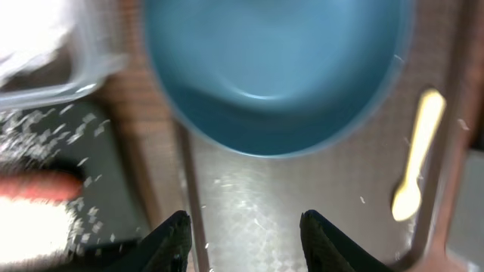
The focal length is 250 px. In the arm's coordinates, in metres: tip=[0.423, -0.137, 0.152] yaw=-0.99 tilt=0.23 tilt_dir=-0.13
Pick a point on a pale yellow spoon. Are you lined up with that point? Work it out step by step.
Pale yellow spoon: pixel (405, 204)
Where the gripper would land: (221, 139)
Offset right in the picture ≈ 0.228 m
Offset up in the picture ≈ -0.102 m
Picture right, in the arm's axes = (cos(yaw), sin(yaw)) = (cos(-0.99), sin(-0.99)) = (0.549, -0.836)
Picture up, in the arm's axes = (-sin(yaw), cos(yaw)) = (0.836, 0.549)
Move = offset right × picture right + offset up × picture up = 0.228 × (0.549, -0.836) + (-0.102) × (0.836, 0.549) = (0.040, -0.247) m
New position = tip + move = (0.423, -0.137) + (0.040, -0.247) = (0.463, -0.384) m
Length of the move = √(0.040² + (-0.247)²) = 0.250 m
Lined up (within 0.02 m)? 0.250 ≥ 0.02, so no
